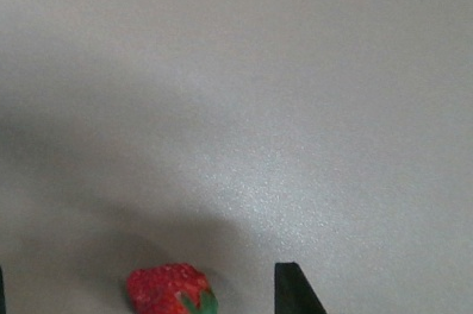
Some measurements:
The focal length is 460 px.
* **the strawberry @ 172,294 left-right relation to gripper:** right
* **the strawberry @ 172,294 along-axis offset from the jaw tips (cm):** 0.6
